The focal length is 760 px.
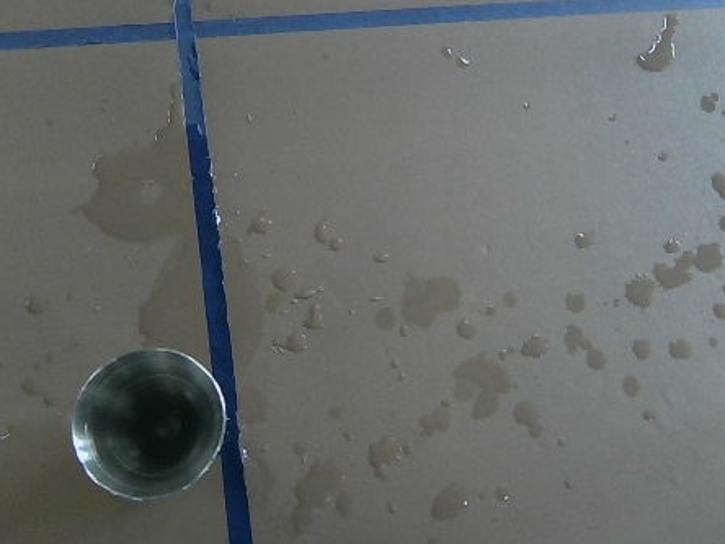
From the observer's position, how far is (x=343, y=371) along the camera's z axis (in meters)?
0.371

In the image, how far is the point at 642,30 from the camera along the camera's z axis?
43.9 centimetres

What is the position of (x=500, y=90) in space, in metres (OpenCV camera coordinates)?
(0.076, -0.100, 0.417)

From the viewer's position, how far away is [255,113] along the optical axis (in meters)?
0.393

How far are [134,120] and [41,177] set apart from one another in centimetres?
5.3

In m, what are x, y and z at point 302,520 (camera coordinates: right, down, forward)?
(-0.028, 0.115, 0.354)

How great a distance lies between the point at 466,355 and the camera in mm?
382

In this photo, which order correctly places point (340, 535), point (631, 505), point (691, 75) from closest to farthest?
point (340, 535) < point (631, 505) < point (691, 75)

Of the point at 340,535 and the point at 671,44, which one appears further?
the point at 671,44

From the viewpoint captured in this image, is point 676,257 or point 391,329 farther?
point 676,257

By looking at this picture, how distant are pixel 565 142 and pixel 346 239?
0.134 meters

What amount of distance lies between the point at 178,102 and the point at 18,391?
160 mm

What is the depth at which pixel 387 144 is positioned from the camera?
1.312 feet

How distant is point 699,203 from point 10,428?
1.214 ft

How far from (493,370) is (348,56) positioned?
0.600ft

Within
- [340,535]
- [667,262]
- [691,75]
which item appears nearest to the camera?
[340,535]

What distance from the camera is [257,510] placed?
1.154ft

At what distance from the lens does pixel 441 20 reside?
0.421m

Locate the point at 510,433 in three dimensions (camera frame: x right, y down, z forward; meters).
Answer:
(0.073, 0.080, 0.377)

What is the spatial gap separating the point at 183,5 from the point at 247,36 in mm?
37

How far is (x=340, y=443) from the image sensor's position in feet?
1.193

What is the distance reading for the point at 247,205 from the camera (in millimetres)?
382

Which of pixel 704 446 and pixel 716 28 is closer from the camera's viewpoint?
pixel 704 446
